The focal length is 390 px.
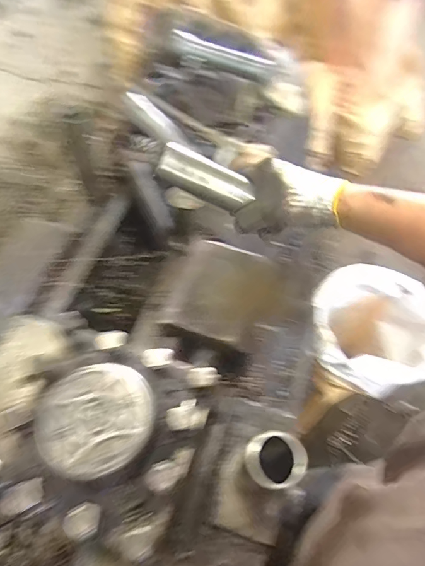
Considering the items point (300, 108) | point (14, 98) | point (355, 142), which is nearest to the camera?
point (300, 108)

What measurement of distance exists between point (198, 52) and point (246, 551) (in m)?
0.80

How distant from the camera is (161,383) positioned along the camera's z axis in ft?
1.14

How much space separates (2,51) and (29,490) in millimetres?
2498

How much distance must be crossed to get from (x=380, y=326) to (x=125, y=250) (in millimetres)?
769

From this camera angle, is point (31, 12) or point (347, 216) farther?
point (31, 12)

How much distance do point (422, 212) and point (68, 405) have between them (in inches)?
14.44

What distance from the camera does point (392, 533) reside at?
0.27 m

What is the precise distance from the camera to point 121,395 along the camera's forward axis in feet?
1.01

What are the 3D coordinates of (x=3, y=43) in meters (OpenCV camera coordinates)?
(-1.113, -1.274, 2.103)

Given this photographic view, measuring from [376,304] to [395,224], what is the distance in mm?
757

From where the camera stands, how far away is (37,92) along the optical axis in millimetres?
2048

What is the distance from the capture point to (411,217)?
395 millimetres

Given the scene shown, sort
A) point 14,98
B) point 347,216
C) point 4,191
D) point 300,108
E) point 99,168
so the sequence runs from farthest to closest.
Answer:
point 14,98 > point 4,191 > point 300,108 > point 99,168 > point 347,216

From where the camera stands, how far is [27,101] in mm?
2035

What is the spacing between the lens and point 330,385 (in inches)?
38.29

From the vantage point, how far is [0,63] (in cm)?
211.7

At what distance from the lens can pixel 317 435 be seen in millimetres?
1302

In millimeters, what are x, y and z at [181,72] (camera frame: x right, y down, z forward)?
(-59, -404, 757)

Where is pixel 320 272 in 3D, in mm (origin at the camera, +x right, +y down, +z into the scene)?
(460, -44, 1679)

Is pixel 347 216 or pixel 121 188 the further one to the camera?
pixel 121 188

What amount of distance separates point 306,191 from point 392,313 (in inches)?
31.30
